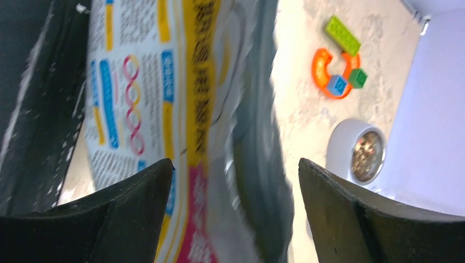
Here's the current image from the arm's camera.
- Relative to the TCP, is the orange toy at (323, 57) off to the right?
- yes
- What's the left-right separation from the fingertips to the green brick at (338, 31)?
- right 20.4 cm
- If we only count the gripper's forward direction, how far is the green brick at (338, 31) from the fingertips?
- approx. 39.0 cm
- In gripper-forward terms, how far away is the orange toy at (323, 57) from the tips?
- approx. 35.5 cm
